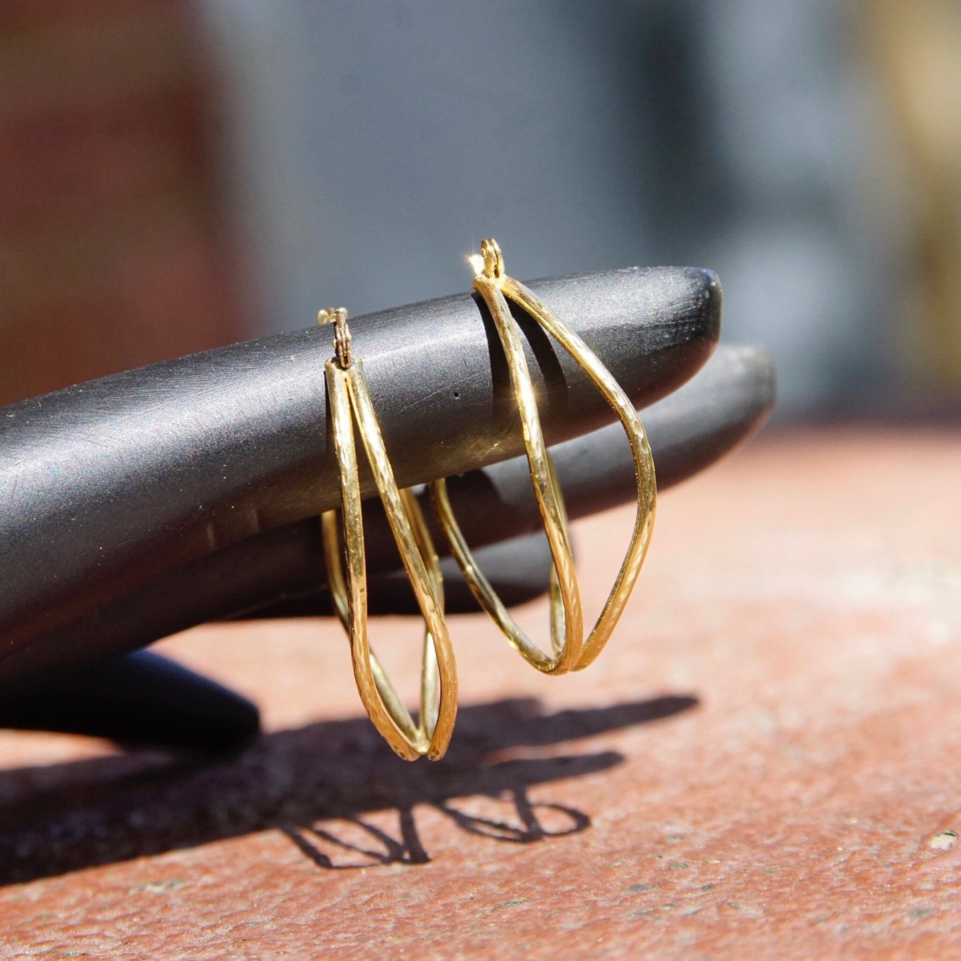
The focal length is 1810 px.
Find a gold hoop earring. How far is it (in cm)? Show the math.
Pixel: (413, 561)
Opposite edges: (328, 311), (429, 757)
Span in pixels = √((429 - 328)² + (757 - 311)²) = 457 px
Real span ≈ 3.7 cm
Depth = focal length · real span / span in pixels = 1810 · 3.7 / 457 = 14.7 cm
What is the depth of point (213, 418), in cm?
14.1
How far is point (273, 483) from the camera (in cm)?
14.4
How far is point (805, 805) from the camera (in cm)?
15.7
